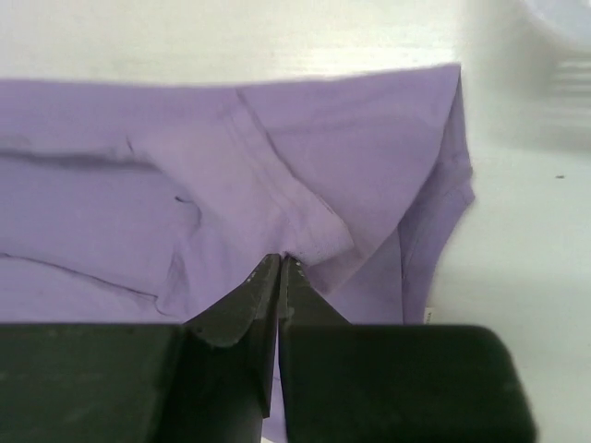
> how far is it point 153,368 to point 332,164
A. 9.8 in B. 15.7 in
A
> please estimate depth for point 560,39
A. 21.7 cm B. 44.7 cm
A
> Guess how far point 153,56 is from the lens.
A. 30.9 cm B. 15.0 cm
A
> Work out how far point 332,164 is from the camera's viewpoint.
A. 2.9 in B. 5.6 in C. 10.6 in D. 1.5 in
C
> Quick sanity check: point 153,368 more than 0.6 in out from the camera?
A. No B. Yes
B
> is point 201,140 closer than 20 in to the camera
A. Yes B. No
A
